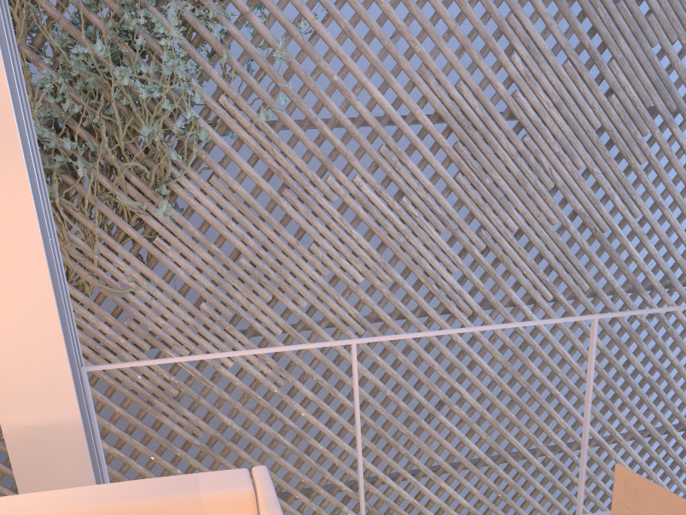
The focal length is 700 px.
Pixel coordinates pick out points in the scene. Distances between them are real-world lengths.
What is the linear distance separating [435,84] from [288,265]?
2.99 ft

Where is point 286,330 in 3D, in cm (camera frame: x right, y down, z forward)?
(-24, 29, 311)

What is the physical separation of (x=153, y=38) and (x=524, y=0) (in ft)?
4.97

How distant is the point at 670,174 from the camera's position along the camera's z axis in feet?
16.2

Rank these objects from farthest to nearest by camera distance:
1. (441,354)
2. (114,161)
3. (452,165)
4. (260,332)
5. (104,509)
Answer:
(452,165) > (441,354) > (260,332) > (114,161) > (104,509)

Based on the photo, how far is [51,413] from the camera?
1.33 m

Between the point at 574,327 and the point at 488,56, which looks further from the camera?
the point at 488,56

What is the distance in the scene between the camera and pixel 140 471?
9.54ft

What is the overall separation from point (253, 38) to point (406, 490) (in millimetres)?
1984

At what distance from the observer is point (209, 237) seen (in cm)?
434

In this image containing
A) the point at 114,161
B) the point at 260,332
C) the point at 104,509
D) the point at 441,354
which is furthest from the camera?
the point at 441,354

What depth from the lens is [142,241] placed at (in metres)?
2.92

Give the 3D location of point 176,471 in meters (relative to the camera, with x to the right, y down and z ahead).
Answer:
(-0.73, 0.88, 2.96)

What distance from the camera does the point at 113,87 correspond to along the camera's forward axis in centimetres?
282

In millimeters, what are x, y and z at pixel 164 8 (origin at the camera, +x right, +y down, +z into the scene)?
(-615, -788, 2891)

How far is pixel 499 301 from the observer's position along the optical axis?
11.2 ft

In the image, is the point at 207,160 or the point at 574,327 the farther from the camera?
the point at 574,327

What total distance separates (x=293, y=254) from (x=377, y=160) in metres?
0.50

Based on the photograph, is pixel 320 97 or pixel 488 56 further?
pixel 488 56

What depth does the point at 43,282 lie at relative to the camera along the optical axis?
4.37 ft

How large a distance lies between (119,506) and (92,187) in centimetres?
209

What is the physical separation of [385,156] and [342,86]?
0.98ft

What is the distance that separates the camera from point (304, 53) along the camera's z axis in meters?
3.17
